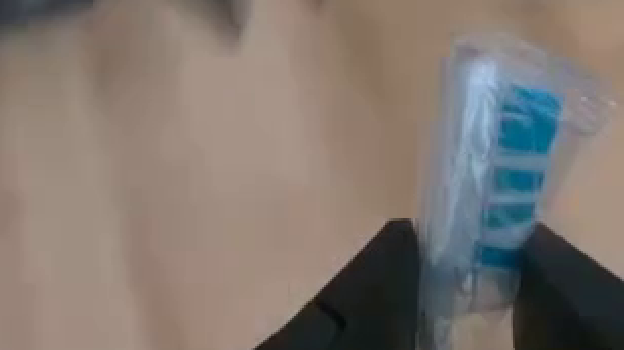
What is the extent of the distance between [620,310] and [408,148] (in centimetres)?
22.4

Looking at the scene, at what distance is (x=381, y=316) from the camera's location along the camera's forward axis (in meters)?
0.07

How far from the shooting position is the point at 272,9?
1.090 feet

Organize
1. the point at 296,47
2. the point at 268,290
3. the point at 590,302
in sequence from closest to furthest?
the point at 590,302 < the point at 268,290 < the point at 296,47

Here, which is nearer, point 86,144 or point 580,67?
point 580,67

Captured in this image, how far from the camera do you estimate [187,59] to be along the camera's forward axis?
1.092 ft

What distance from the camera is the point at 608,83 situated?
280mm

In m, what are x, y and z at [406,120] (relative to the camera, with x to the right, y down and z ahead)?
(0.043, -0.025, 0.297)

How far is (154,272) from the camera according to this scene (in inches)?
11.78

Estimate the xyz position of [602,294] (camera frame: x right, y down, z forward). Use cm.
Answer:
(3.4, 1.4, 7.5)

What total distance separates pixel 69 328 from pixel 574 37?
0.26 meters

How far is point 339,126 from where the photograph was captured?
0.30m

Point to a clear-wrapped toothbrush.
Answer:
(503, 150)

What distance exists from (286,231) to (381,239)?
0.20 metres

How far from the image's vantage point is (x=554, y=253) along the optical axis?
0.289 feet

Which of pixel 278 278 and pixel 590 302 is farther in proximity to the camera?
pixel 278 278

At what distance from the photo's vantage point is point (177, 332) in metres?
0.29

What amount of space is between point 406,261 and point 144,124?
255mm
